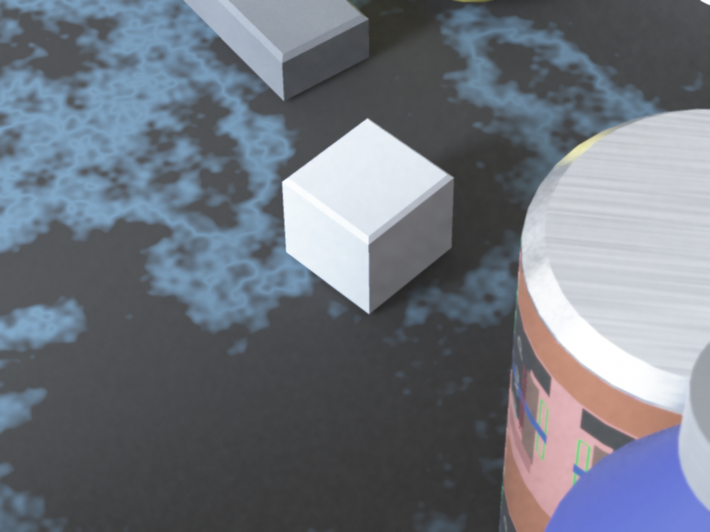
Now determine: pixel [685, 273] or pixel [476, 296], which is farther from the camera?
Pixel [476, 296]
Now determine: the block @ [368, 214] or pixel [567, 170], which is farther from the camera?
The block @ [368, 214]
Now determine: pixel [522, 380] or pixel [246, 324], which is farther from the camera?
Pixel [246, 324]
What's the range from the camera to pixel [138, 179]?
Around 53.4 cm
